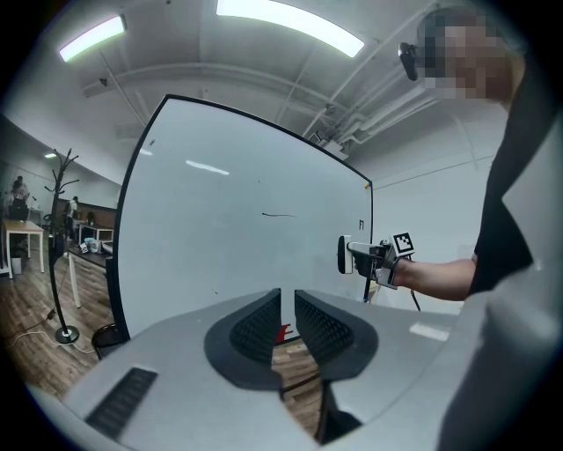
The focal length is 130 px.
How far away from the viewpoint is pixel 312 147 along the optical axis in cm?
57.3

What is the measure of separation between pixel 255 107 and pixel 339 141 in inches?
66.18

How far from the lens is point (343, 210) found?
650 mm

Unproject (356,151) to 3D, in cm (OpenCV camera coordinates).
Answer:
(143.5, -143.9, 219.9)

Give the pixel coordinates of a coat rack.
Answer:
[54,274]

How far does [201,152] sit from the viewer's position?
349 millimetres

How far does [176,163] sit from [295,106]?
7.766 ft

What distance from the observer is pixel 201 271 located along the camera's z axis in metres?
0.341

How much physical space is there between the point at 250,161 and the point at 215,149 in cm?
12.4

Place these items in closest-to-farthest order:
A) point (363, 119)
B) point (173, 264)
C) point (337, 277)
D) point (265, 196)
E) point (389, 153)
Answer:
point (173, 264), point (265, 196), point (337, 277), point (363, 119), point (389, 153)

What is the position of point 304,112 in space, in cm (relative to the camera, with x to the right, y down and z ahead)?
(37.5, -193.4, 186.4)

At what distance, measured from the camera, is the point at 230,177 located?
0.395 metres

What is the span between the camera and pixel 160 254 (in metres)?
0.289

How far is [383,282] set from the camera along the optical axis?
0.290 m

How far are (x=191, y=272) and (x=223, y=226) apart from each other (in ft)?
0.547

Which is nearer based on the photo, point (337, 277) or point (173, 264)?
point (173, 264)

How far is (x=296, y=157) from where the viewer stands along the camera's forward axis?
1.717 feet

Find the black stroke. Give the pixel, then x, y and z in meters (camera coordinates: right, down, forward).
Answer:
(280, 215), at (-0.010, -0.034, 0.474)

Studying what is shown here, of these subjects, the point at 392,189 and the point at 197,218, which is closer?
the point at 197,218
